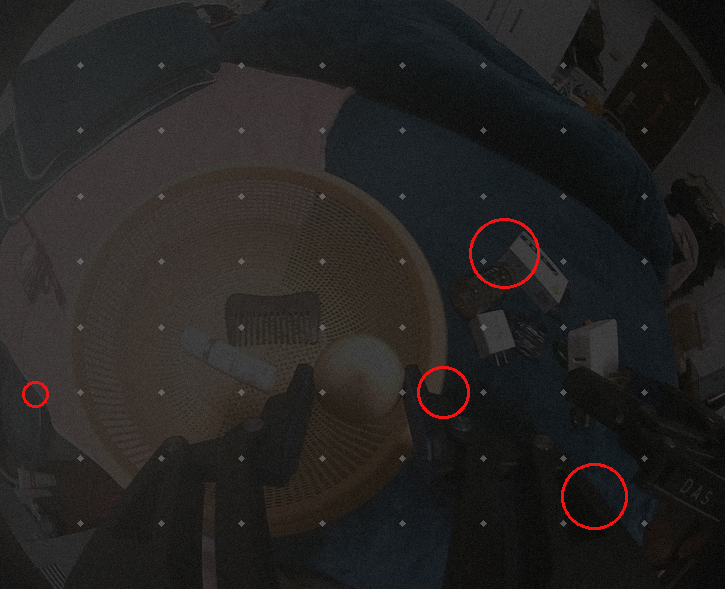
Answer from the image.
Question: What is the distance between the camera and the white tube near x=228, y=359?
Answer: About 21.1 cm from the camera.

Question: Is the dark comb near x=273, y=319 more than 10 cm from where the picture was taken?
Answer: Yes

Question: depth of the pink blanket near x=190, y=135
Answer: That's 37.6 cm.

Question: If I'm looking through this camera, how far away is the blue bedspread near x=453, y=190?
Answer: I'd say 41.9 cm.

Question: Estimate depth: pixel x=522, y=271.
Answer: Approximately 33.6 cm.

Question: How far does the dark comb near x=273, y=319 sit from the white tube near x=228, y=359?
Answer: About 5.9 cm apart.

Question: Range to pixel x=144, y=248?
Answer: 19.0 cm.

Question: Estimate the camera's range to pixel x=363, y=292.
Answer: The camera is 25.1 cm from pixel x=363, y=292.

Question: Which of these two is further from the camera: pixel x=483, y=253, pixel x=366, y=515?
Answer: Pixel x=483, y=253 is deeper.

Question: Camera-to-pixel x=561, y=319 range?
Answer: Pixel x=561, y=319 sits about 32.2 cm away.

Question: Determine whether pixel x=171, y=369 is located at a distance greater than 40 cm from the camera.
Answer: No

